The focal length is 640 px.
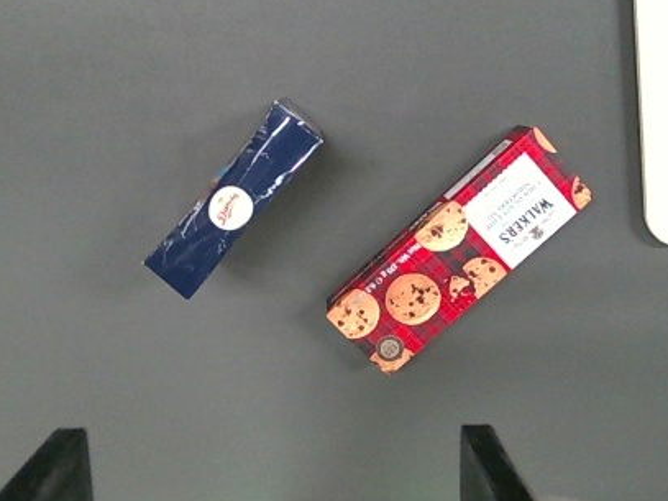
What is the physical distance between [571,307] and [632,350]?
0.074m

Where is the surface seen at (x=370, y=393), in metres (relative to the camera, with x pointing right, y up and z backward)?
(0.034, -0.134, -0.605)

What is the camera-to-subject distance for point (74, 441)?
142 millimetres

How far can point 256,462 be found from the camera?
622 mm

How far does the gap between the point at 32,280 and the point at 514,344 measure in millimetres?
437

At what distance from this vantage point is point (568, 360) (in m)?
0.599

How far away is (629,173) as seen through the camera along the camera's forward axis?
21.58 inches

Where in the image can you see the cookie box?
[235,199]

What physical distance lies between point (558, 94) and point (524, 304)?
187mm

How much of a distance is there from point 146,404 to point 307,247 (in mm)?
215

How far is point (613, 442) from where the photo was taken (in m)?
0.624

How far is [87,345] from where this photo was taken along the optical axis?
1.884ft

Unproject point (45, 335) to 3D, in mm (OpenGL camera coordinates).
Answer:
(-260, -77, -569)

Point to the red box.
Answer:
(462, 252)

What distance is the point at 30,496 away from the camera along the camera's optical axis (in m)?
0.120

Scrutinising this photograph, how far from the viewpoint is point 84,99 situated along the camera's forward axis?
0.507m
